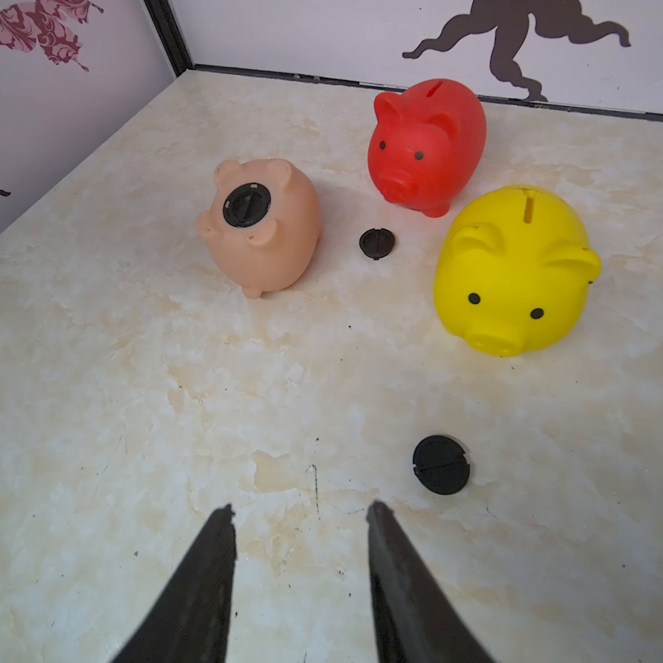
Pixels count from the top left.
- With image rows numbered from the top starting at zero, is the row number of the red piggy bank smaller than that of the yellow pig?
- Yes.
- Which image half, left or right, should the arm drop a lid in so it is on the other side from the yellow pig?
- Left.
